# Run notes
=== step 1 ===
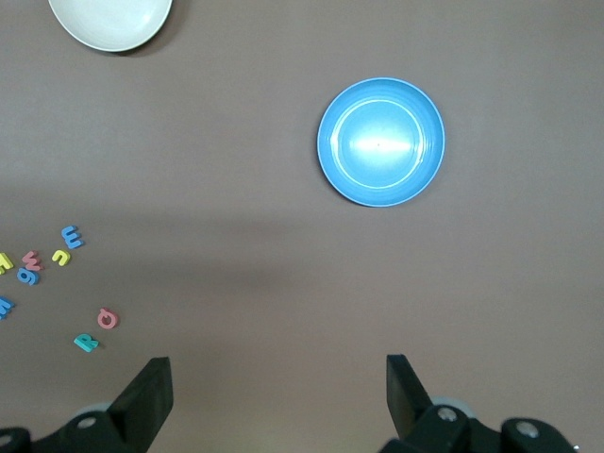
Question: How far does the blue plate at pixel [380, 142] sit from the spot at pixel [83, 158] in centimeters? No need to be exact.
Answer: Around 49 cm.

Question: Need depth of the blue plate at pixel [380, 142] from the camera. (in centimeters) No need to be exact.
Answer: Maybe 58 cm.

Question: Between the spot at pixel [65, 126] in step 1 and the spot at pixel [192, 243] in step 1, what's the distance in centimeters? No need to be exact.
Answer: Somewhere around 29 cm.

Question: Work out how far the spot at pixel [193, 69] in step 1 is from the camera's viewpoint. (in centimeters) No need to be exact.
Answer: It's roughly 58 cm from the lens.

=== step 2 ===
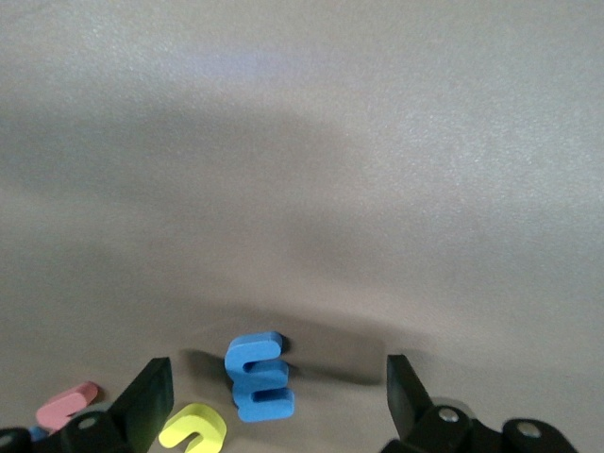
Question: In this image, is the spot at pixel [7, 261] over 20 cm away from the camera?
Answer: No

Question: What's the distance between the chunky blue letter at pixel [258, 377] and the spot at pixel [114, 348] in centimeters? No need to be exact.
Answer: Roughly 6 cm.

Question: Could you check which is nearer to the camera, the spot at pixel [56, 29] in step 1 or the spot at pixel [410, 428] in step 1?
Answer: The spot at pixel [410, 428] in step 1 is closer.

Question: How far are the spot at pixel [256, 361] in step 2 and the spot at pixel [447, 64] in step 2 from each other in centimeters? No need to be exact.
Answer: It's about 14 cm.

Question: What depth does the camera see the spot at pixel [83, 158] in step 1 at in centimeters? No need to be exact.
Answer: Depth: 61 cm.

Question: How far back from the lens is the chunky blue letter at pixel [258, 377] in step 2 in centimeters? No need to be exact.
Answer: Maybe 15 cm.

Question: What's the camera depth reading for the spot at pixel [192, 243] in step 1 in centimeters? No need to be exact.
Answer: Depth: 62 cm.

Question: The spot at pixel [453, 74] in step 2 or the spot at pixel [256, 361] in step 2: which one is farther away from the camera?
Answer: The spot at pixel [256, 361] in step 2 sits farther back.

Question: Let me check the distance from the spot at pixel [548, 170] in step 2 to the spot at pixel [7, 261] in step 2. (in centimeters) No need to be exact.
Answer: 22 cm or so.

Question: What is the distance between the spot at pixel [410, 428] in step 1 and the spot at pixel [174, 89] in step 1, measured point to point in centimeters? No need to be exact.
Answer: roughly 60 cm

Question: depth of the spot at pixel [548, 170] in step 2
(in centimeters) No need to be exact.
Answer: It's 13 cm away.

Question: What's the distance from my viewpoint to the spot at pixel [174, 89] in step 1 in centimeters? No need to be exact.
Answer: I'd estimate 59 cm.

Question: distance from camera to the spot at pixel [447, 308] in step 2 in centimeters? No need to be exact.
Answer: Its depth is about 15 cm.

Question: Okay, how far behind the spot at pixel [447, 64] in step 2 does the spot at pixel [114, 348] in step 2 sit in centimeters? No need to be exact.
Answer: Around 3 cm, I think.

